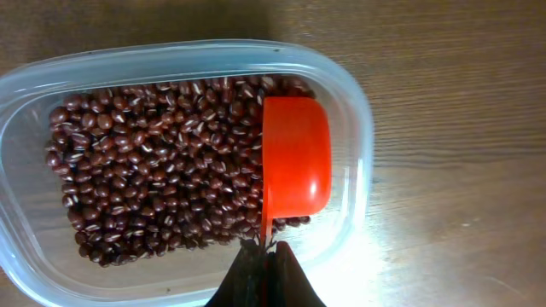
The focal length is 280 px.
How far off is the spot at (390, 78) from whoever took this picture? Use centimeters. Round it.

19 centimeters

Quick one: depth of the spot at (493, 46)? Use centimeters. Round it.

20 centimeters

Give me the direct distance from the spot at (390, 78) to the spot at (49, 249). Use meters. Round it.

0.27 meters

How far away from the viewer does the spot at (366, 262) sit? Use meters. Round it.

0.25 meters

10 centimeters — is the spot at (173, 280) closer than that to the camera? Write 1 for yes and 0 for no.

0

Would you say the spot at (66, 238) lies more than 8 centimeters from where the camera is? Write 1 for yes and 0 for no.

1

